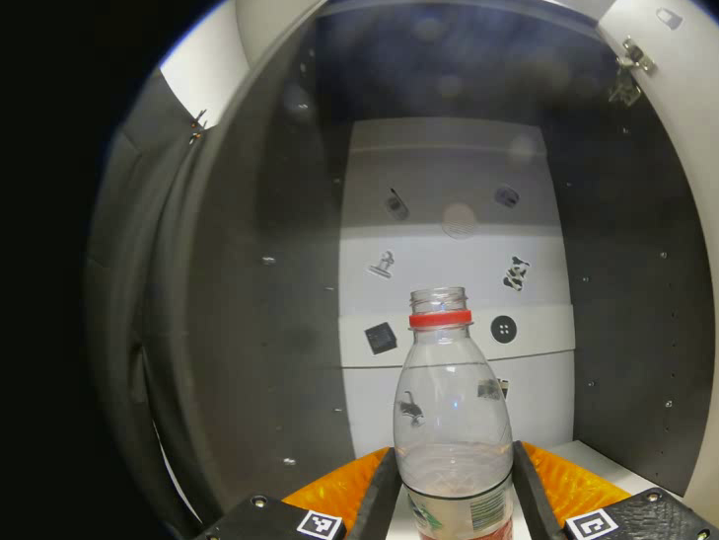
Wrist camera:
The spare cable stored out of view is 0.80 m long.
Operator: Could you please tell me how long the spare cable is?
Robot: The spare cable is stated to be 0.80 m long.
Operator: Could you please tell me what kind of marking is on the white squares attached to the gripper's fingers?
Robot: Black-and-white square fiducial-style codes
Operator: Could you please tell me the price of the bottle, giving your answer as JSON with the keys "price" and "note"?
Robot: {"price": null, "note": "The price of the bottle cannot be told from the photo."}
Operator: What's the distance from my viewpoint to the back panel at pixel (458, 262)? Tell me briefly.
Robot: Depth: 44.2 centimetres.
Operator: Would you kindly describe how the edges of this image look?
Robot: The view is strongly curved like a fisheye lens, with a black area along the left side.
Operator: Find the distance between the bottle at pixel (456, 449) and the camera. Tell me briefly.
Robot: Maybe 10.2 centimetres.
